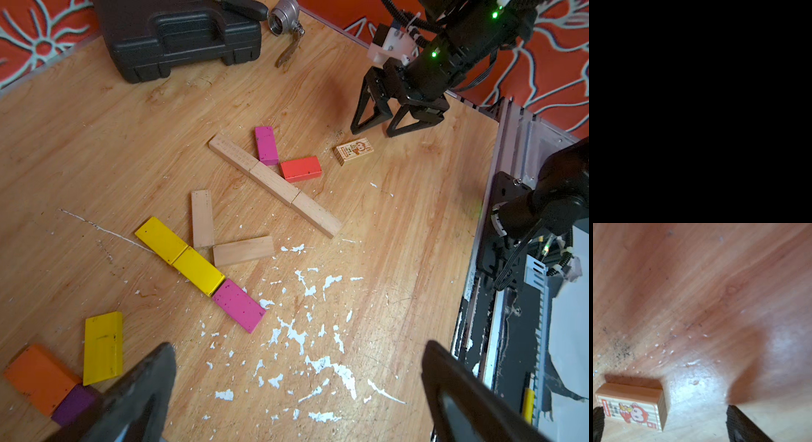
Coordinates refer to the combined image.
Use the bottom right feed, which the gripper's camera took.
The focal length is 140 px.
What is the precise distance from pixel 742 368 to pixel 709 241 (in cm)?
7.4

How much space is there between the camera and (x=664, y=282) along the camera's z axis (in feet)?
0.279

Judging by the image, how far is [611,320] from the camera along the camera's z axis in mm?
96

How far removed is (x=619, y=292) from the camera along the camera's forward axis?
88 millimetres

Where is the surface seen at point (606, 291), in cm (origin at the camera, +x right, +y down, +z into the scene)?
(-7.0, -2.8, 8.9)

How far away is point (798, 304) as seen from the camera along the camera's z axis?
8.6 cm

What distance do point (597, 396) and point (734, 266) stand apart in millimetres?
140

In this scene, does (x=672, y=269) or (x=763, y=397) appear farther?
(x=763, y=397)

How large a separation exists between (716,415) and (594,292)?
0.130m

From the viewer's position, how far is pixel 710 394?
11.0 centimetres

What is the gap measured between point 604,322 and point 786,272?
119 mm

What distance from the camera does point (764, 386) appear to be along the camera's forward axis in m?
0.103

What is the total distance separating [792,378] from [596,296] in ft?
0.464

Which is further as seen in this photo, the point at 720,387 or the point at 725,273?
the point at 720,387

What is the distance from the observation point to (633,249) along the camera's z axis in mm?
80

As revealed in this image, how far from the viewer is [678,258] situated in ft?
0.264

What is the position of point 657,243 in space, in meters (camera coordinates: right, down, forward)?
(-0.026, -0.048, 0.078)

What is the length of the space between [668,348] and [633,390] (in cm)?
5.0

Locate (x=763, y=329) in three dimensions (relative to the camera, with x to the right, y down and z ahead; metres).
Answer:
(0.033, -0.002, 0.091)

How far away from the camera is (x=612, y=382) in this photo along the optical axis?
0.117 m

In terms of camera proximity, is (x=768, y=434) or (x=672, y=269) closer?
(x=672, y=269)
